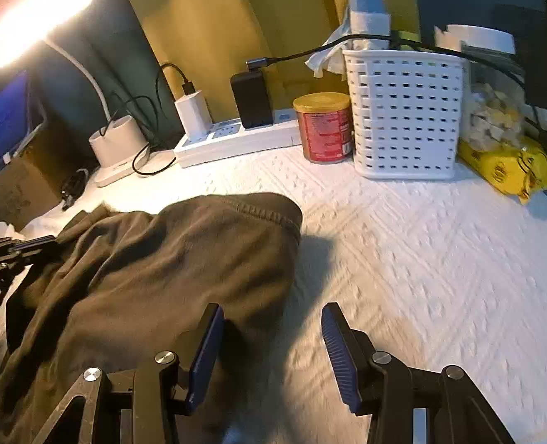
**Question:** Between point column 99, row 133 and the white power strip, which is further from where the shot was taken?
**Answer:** Point column 99, row 133

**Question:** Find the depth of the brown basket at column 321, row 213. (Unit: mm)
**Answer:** I can't tell, because I don't see any brown basket.

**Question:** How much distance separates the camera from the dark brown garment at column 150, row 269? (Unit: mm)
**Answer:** About 150 mm

